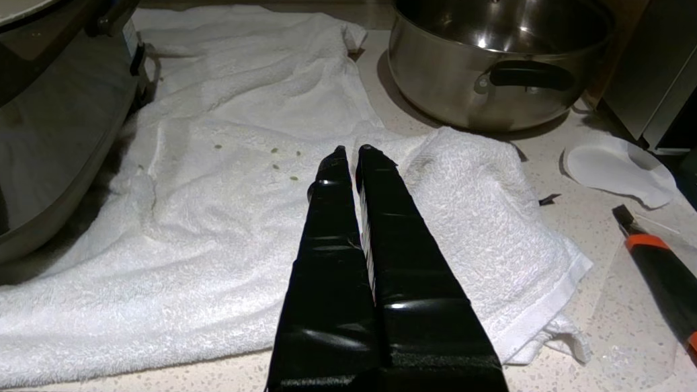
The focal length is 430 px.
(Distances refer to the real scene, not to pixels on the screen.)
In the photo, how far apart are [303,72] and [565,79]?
305 mm

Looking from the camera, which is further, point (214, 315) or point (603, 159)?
point (603, 159)

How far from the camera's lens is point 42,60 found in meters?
0.28

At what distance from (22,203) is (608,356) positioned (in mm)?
441

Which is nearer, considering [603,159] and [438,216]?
[438,216]

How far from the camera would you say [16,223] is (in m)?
0.29

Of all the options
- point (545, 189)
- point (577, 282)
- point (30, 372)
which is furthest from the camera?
point (545, 189)

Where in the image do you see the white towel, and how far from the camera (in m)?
(243, 159), 0.442 m

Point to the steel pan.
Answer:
[499, 44]

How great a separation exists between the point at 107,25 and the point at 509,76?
36.8cm

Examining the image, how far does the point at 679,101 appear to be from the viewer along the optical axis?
0.43 meters

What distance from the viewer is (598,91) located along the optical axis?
1.761ft

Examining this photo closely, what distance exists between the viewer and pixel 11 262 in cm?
34.1

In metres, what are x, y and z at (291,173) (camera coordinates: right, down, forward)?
(-0.059, -0.023, 0.433)

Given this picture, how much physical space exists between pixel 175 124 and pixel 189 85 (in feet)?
0.23

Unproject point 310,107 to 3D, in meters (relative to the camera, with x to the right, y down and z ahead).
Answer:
(-0.047, -0.106, 0.511)

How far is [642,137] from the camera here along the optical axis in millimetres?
479

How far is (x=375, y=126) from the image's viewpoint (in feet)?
1.62

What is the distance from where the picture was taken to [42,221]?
0.31 metres
